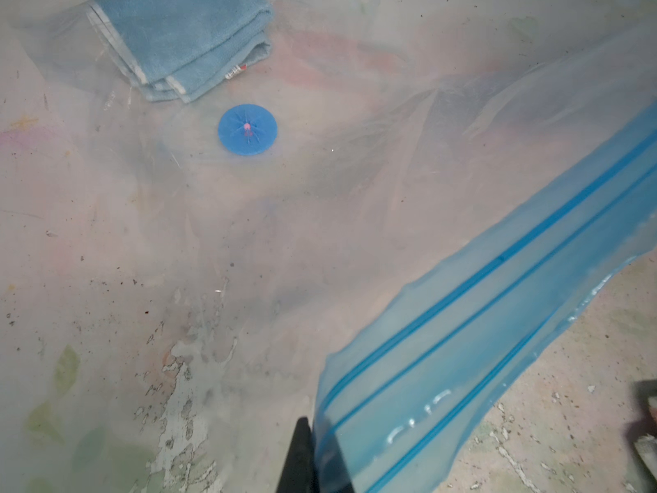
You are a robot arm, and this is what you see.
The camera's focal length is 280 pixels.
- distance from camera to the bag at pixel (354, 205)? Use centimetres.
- 24.7 centimetres
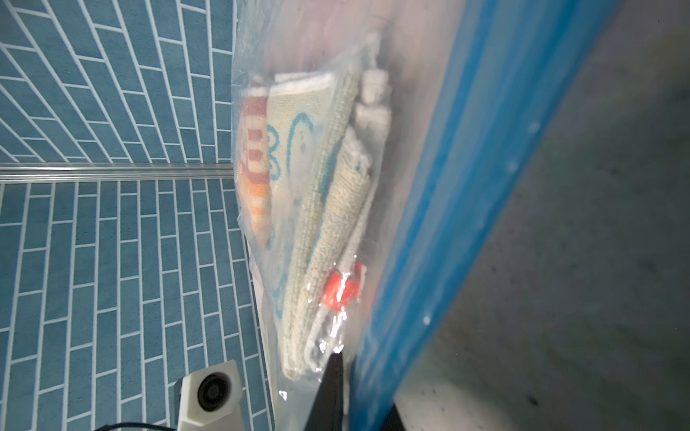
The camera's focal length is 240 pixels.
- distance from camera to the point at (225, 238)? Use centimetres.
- 70.9 centimetres
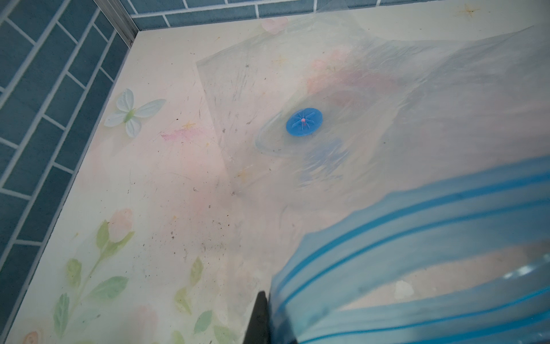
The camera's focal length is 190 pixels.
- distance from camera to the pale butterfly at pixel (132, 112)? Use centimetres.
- 34.1 centimetres
